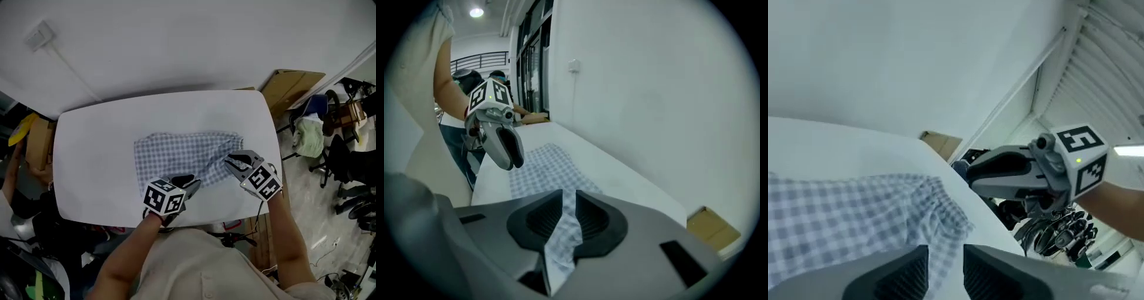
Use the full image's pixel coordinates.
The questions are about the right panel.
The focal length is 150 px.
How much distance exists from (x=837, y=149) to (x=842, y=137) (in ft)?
0.177

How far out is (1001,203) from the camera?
7.080 ft

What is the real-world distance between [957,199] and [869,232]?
26.1 centimetres

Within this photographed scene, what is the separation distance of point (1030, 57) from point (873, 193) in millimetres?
1652

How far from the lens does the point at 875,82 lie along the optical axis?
0.459 meters

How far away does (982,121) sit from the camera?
1.551 m

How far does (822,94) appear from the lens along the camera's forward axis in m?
0.333

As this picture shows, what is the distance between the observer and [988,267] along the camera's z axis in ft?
0.224

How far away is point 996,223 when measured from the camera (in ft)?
1.375

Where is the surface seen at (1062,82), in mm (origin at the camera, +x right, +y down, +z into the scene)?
(2059, -1378, 2524)

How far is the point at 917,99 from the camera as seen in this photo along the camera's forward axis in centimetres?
67.8

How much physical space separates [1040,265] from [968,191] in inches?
16.80

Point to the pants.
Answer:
(786, 224)

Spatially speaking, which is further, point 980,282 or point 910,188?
point 910,188

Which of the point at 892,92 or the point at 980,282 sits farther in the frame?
the point at 892,92

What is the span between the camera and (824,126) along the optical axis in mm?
291

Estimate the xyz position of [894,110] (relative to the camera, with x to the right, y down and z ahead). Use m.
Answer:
(-0.261, -0.180, 0.614)

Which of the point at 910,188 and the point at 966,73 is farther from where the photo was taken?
the point at 966,73
